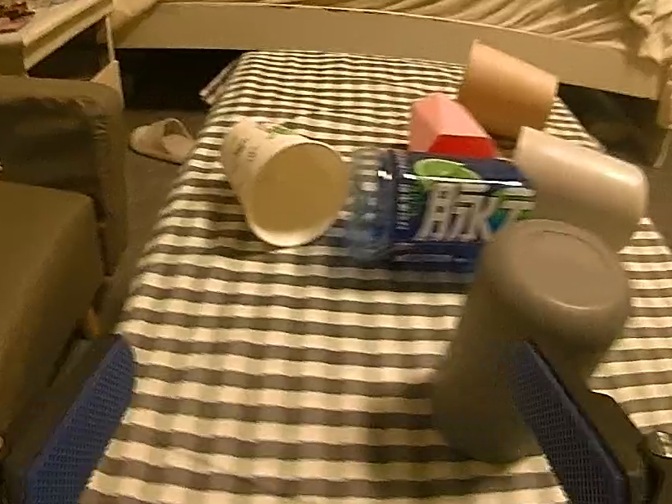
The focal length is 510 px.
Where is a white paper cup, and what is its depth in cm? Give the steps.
Pixel: (289, 182)
Edge pixels: (254, 233), (301, 135)
Size in the image = √((301 - 254)² + (233 - 135)²) = 109 px
True size ≈ 6.7 cm
Distance from the camera = focal length × true size / size in the image = 510 × 6.7 / 109 = 31.3 cm
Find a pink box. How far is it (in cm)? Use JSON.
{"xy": [444, 127], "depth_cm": 34.3}
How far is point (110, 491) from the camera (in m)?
0.181
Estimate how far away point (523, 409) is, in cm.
10.0
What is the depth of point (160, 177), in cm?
123.9
